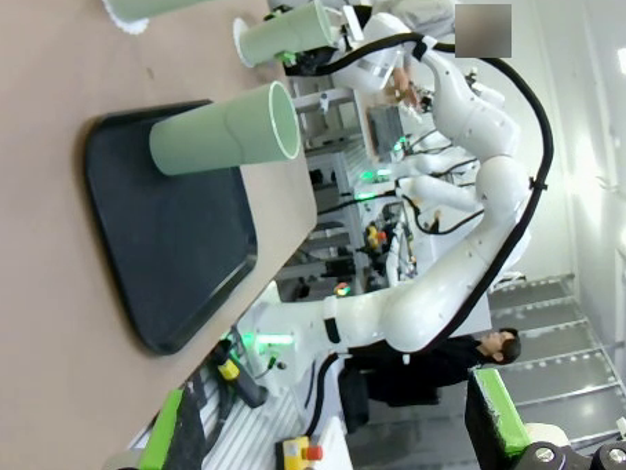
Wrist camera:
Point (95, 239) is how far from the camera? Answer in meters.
The camera is 0.451 meters from point (95, 239).
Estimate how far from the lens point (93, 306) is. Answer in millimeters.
It's roughly 433 millimeters from the lens.
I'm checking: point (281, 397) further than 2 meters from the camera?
no
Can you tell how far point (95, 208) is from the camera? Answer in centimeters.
That's 44.5 centimeters.
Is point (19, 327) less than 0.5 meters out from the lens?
yes
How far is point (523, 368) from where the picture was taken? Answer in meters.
Depth: 4.029 meters.
